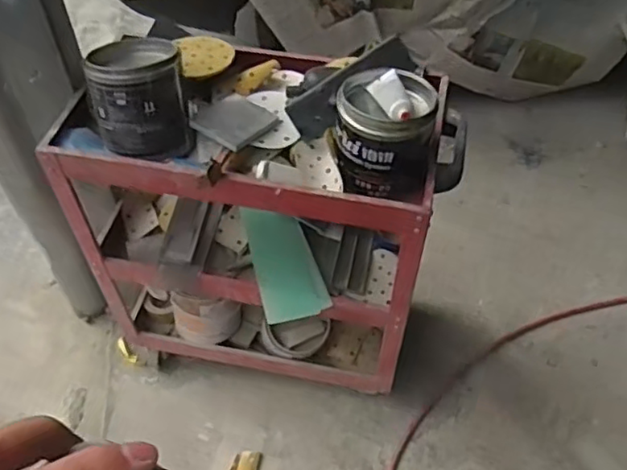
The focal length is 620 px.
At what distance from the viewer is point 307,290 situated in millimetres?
1187

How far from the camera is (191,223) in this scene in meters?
1.32

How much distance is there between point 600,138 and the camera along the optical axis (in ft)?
6.60

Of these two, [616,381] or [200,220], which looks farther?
[616,381]

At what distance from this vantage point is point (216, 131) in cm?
100.0

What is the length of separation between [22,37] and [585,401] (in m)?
1.42

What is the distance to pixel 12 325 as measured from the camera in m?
1.75

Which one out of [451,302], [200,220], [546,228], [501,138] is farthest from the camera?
[501,138]

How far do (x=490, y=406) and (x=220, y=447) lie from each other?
0.66 m

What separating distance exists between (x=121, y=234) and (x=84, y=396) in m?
0.50

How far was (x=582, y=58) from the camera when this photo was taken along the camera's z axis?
6.439 feet

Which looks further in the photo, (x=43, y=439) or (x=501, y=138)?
(x=501, y=138)

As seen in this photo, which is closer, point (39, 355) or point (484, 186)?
point (39, 355)

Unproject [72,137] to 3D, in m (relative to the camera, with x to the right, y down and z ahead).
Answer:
(-0.419, -0.170, 1.068)

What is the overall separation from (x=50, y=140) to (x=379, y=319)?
2.228 feet

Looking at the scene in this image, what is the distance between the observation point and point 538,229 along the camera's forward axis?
1.83 metres

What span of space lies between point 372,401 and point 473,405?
24.6 cm

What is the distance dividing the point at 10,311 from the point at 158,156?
1025 mm

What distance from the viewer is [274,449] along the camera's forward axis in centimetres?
146.9

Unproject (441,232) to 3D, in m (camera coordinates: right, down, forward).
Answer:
(0.373, -0.008, 1.794)

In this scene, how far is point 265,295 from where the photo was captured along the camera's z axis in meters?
1.20

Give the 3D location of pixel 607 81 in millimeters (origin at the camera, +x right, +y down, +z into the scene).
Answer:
(964, -503, 2018)

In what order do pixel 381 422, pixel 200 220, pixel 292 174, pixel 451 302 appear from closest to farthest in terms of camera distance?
1. pixel 292 174
2. pixel 200 220
3. pixel 381 422
4. pixel 451 302
